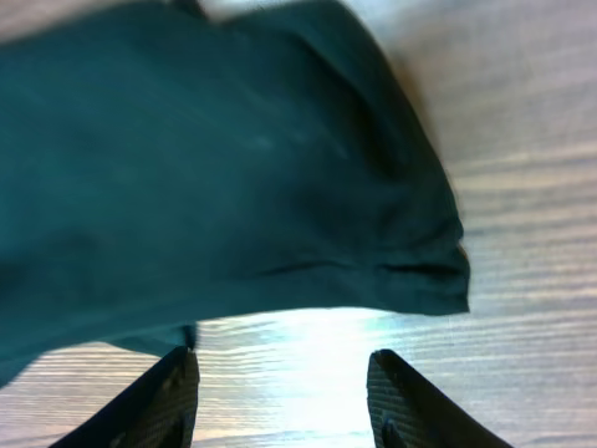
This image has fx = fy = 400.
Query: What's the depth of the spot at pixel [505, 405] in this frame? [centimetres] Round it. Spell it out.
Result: Twenty-two centimetres.
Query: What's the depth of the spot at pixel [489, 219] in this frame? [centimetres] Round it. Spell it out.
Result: Eighteen centimetres.
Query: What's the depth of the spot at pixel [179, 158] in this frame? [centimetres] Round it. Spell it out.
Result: Eighteen centimetres.
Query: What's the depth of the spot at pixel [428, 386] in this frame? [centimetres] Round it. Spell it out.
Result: Seven centimetres.
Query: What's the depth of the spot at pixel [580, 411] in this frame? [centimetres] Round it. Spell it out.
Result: Twenty-two centimetres.
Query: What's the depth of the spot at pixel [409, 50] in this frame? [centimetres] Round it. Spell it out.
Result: Fifteen centimetres.
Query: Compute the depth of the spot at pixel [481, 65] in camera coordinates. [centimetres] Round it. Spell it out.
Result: Fifteen centimetres.
